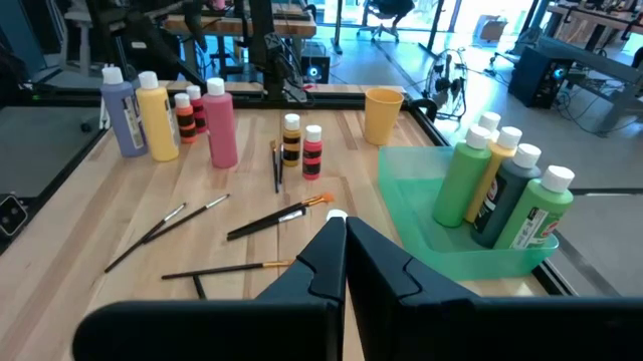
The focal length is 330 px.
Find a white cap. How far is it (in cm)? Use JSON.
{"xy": [559, 175], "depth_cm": 36.9}
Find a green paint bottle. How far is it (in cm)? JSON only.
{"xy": [546, 200], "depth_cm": 37.5}
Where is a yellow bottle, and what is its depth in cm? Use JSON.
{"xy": [159, 126], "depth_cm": 57.9}
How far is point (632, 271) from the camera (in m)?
1.560
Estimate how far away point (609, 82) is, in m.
2.987
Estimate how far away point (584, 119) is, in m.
2.923
